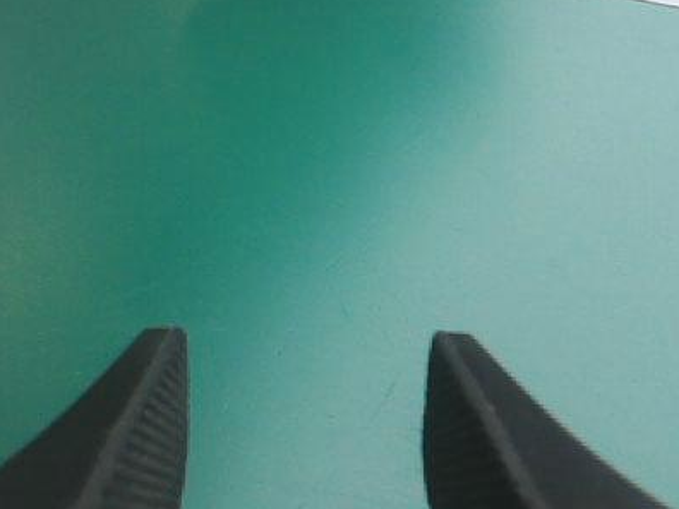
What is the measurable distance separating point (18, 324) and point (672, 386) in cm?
36.9

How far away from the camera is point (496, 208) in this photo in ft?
1.821

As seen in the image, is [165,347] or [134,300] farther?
[134,300]

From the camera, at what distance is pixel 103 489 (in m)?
0.080

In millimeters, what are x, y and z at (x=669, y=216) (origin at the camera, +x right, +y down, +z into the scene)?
(210, -25, 555)

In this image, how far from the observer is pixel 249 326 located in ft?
1.629

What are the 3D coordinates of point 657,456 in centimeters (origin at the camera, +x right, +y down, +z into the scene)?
(16.3, 10.2, 46.1)

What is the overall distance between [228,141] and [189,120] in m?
0.035

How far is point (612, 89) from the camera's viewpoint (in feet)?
2.048

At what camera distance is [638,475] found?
454 mm

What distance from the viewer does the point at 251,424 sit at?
462 mm

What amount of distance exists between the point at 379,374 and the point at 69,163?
0.841ft

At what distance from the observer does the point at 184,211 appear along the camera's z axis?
54.6 cm

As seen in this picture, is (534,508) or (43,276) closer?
(534,508)

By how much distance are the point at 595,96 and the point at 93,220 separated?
36.6 centimetres

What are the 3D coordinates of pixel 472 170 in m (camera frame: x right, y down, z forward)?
(0.090, -0.057, 0.575)

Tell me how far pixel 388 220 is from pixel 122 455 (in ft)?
1.523

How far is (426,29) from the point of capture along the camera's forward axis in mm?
662

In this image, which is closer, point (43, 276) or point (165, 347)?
point (165, 347)

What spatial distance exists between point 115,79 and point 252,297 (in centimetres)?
22.4

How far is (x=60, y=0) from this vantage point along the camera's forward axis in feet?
2.209

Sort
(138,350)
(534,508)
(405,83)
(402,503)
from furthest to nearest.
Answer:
(405,83), (402,503), (138,350), (534,508)

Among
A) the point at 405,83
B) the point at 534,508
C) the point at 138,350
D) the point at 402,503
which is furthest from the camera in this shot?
the point at 405,83
